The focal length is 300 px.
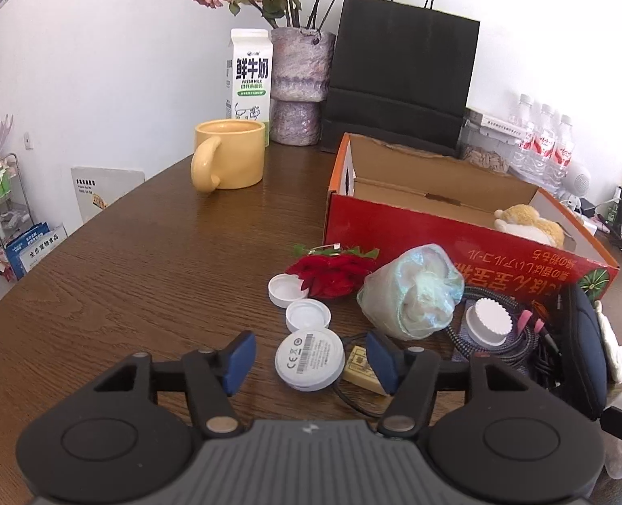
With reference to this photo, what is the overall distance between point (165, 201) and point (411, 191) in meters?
0.340

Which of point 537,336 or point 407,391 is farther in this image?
point 537,336

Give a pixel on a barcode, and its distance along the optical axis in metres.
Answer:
(309,359), 0.156 metres

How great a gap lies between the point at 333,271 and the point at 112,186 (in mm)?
992

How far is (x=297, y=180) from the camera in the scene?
42.1 centimetres

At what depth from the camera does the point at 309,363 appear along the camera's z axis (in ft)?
0.510

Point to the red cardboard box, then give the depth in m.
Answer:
[454,239], 0.216 m

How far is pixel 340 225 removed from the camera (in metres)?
0.227

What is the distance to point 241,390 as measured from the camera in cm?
15.7

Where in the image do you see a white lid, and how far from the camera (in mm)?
(491, 321), 193 mm

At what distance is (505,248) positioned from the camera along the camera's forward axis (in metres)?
0.211

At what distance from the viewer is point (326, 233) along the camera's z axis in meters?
0.235

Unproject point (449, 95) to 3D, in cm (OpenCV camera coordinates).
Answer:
(24.7, -28.5, 44.8)

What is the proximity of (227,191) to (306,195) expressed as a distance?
0.331 feet

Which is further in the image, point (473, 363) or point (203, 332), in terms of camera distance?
point (203, 332)

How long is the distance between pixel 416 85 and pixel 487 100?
208 millimetres

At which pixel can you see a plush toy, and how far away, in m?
(530,225), 0.287 m

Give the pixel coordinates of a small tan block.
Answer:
(363,370)

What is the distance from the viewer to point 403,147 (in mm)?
395

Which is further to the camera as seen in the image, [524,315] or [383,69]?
[383,69]

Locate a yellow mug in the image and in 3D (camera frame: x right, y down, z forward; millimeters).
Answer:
(228,154), at (-99, -120, 344)

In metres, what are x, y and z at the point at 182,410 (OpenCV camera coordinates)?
(-0.071, 0.087, 0.139)

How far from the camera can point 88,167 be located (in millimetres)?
841
